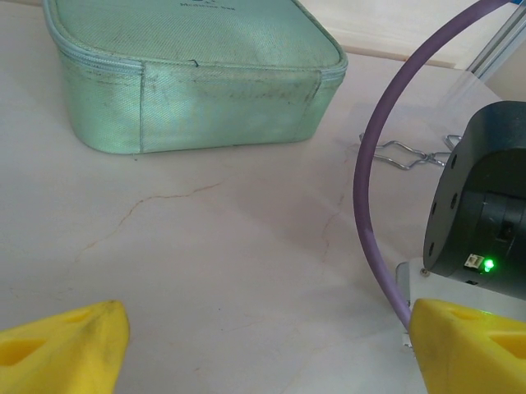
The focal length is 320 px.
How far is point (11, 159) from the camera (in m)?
0.241
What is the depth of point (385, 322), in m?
0.249
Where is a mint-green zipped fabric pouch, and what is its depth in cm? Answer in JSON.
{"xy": [197, 74], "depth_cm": 24.0}
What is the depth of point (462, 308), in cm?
8.2
